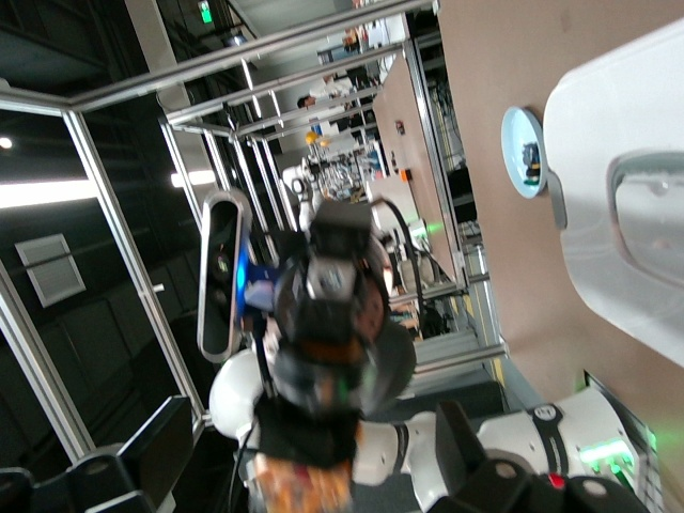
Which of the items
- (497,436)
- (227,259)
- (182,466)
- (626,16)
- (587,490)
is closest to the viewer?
(587,490)

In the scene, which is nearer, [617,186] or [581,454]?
[617,186]

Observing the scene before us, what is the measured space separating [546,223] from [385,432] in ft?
1.764

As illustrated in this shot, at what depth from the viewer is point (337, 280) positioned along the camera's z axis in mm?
257

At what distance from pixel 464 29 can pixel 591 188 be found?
0.833 m

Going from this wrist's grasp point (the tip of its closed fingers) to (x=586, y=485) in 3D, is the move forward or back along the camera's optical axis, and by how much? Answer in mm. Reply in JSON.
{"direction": "back", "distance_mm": 67}

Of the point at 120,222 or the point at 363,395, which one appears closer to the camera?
the point at 363,395

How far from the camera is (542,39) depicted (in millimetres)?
673

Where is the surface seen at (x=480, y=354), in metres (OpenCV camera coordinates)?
(0.486, 0.345, 1.480)

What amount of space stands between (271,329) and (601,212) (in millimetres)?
297

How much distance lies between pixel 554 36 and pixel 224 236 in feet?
2.051

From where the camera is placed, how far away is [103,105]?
1.318m

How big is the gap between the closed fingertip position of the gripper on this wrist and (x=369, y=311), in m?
0.126

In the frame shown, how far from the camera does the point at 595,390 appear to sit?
2.586 ft

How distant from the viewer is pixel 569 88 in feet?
1.171

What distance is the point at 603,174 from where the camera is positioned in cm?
34.1

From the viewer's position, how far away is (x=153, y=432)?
123 mm

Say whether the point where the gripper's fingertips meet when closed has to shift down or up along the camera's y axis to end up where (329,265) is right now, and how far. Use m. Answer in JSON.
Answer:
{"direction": "up", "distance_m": 0.055}

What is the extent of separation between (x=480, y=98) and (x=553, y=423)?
766 millimetres

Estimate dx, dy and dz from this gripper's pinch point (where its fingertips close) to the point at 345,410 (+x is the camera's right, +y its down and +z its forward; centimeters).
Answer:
(1.1, 4.1, 10.7)

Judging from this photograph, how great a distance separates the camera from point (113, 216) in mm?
1368

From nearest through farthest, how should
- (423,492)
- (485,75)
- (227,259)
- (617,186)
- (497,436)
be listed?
(227,259), (617,186), (423,492), (497,436), (485,75)

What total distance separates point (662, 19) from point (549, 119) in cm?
17.9

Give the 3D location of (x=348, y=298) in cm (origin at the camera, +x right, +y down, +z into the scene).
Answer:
(0.3, 2.5, 25.7)

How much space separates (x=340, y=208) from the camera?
273mm

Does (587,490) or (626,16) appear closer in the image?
(587,490)

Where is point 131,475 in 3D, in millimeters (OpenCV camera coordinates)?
(-57, 58, 110)
